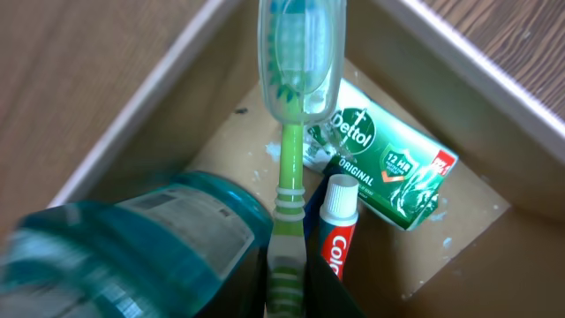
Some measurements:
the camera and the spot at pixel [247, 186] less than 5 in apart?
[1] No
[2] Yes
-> [1]
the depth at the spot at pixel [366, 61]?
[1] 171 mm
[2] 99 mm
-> [1]
